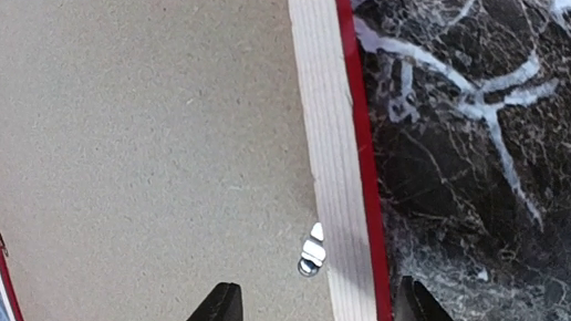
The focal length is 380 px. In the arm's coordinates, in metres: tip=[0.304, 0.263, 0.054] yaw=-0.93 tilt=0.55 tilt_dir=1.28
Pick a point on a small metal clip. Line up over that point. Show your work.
Small metal clip: at (311, 261)
Going straight down, the gripper lands at: (344, 266)
Error right in the picture ≈ -0.015 m
Error up in the picture ≈ -0.003 m
Picture right, in the arm's axes = (cos(yaw), sin(yaw)) = (cos(-0.93), sin(-0.93)) = (0.598, -0.802)
Picture up, in the arm's axes = (-sin(yaw), cos(yaw)) = (0.802, 0.598)
Move = error right · picture right + error up · picture up = -0.015 · (0.598, -0.802) + (-0.003) · (0.802, 0.598) = (-0.011, 0.010) m
Target = tip + move = (0.304, 0.263) + (-0.011, 0.010) = (0.293, 0.273) m
Length of the move = √((-0.011)² + 0.010²) = 0.015 m
Lined up to begin with (within 0.02 m)? 0.015 < 0.02, so yes
